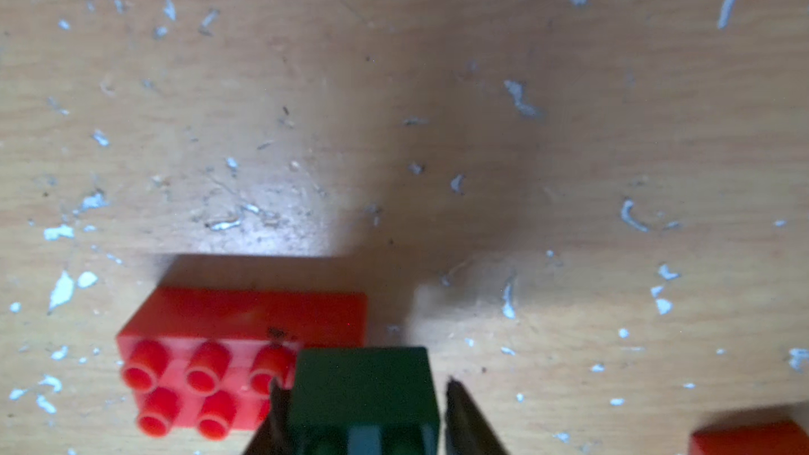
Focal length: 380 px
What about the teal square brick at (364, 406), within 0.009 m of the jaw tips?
no
